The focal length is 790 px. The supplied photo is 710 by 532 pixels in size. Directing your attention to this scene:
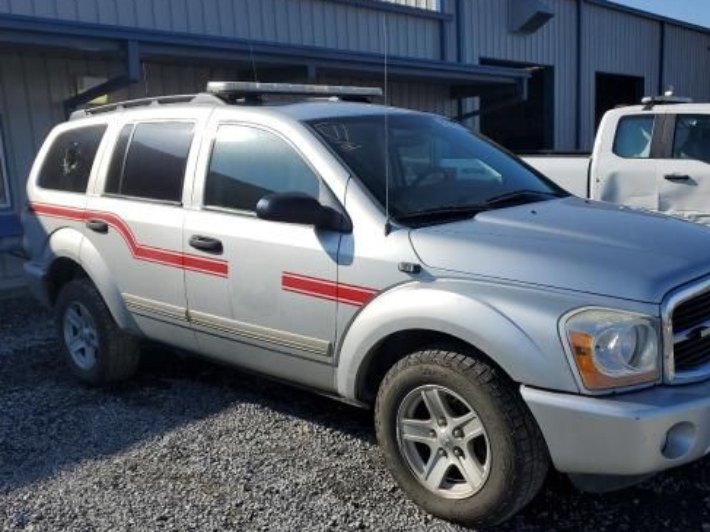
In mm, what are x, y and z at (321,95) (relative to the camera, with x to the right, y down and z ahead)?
(-220, -1130, 5316)

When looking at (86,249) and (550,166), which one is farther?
(550,166)

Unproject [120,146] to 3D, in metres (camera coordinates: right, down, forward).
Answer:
(-1.51, -0.77, 5.22)

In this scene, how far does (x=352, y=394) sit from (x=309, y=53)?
7766 millimetres

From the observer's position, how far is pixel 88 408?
5.19m

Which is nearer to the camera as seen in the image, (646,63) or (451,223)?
(451,223)

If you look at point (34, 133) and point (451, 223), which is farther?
point (34, 133)

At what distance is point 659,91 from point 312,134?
23.6 meters

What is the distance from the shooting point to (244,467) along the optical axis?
417cm

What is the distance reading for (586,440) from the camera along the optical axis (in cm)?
297

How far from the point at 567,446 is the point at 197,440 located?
233 cm

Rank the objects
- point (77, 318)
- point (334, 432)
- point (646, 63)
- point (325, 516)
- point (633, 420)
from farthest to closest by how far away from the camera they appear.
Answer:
point (646, 63) → point (77, 318) → point (334, 432) → point (325, 516) → point (633, 420)

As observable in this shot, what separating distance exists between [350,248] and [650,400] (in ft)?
4.94

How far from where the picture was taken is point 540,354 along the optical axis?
119 inches

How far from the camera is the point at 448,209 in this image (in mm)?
3900

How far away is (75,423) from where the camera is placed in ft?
16.2

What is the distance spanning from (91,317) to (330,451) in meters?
2.06

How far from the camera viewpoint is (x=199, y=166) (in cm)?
458

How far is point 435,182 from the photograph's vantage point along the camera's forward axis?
4184 mm

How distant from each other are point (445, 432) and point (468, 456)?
0.14m

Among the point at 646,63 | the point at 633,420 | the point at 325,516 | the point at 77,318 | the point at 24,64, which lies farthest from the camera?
the point at 646,63

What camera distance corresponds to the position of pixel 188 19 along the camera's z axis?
36.1 feet

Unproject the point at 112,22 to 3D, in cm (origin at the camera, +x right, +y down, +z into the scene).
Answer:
(-303, -305, 1019)
